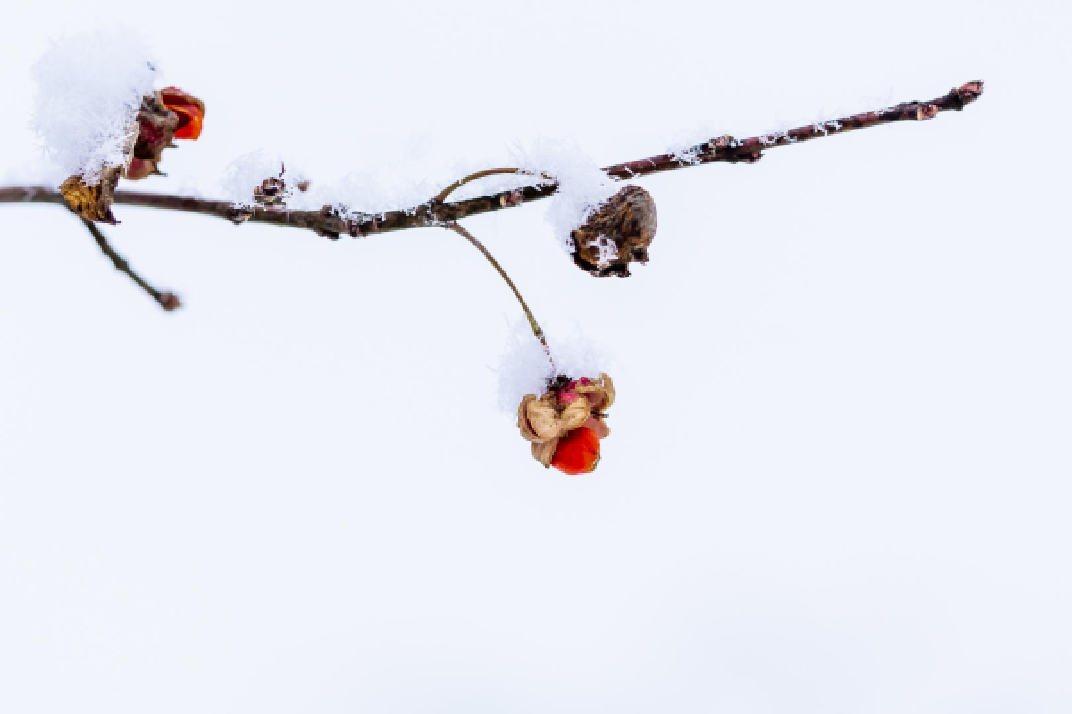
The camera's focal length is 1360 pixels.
**Question:** Need to know how long the snow-covered fruit @ [138, 152] is before moving on.
**Answer:** Maybe 1.5 cm.

**Question:** Guess how far the dried fruit husk @ [617, 234] is from the lens.
**Answer:** 11.5 cm, roughly.

